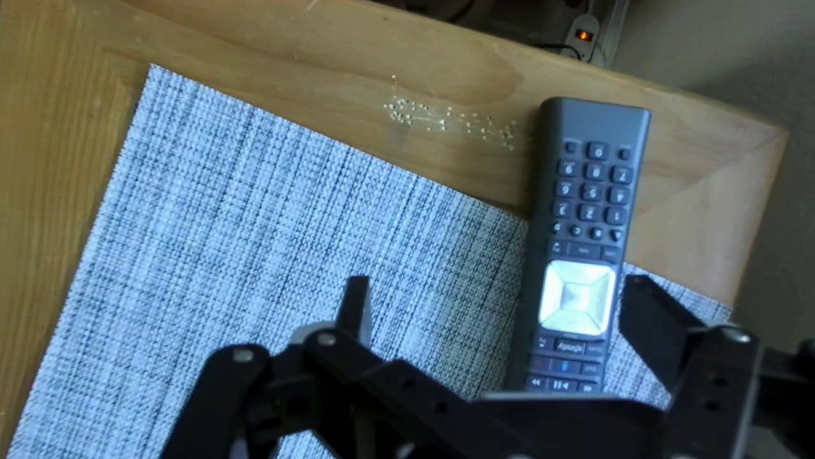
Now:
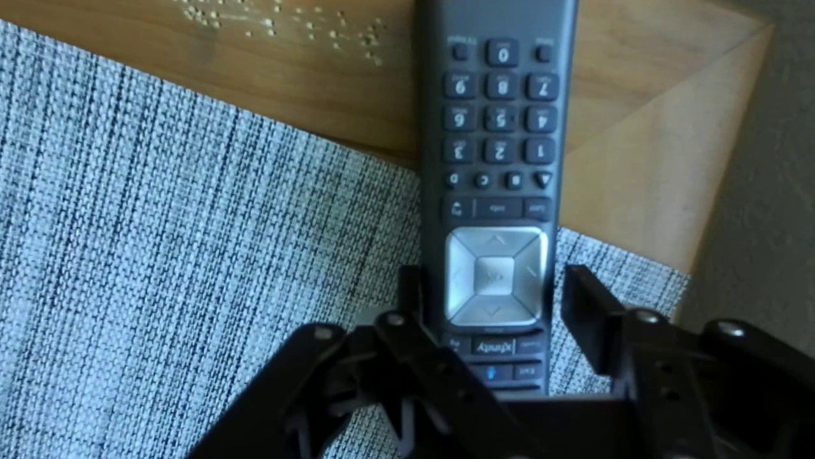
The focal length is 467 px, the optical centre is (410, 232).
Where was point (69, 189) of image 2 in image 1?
[301, 224]
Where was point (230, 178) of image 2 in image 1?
[406, 222]
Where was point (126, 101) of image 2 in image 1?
[347, 168]
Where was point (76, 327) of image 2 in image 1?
[290, 318]
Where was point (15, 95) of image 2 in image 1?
[279, 162]
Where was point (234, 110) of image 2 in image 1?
[415, 177]
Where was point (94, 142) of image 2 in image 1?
[322, 194]
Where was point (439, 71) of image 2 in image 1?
[555, 157]
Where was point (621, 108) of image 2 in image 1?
[679, 185]
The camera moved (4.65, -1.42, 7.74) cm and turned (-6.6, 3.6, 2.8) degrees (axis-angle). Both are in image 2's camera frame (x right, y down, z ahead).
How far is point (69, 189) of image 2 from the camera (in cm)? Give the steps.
Same point in image 1: (301, 224)
Lens distortion: small
Corrected for the turn = (301, 224) rotated by (6.6, -3.6, -2.8) degrees = (267, 175)
Shift in x = 267 - 69 = 198 px
Pixels from centre = 267 - 410 = -143 px
Depth = (focal length * move right - pixels from centre * move ahead) / shift = (467 * 4.65 - (-143) * 7.74) / 198 = (2171.55 - (-1106.82)) / 198 = 3278.37 / 198 = 16.6 cm
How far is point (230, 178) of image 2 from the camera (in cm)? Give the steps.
Same point in image 1: (406, 222)
Lens distortion: small
Corrected for the turn = (406, 222) rotated by (6.6, -3.6, -2.8) degrees = (375, 169)
Shift in x = 375 - 230 = 145 px
Pixels from centre = 375 - 410 = -35 px
Depth = (focal length * move right - pixels from centre * move ahead) / shift = (467 * 4.65 - (-35) * 7.74) / 145 = (2171.55 - (-270.9)) / 145 = 2442.45 / 145 = 16.8 cm
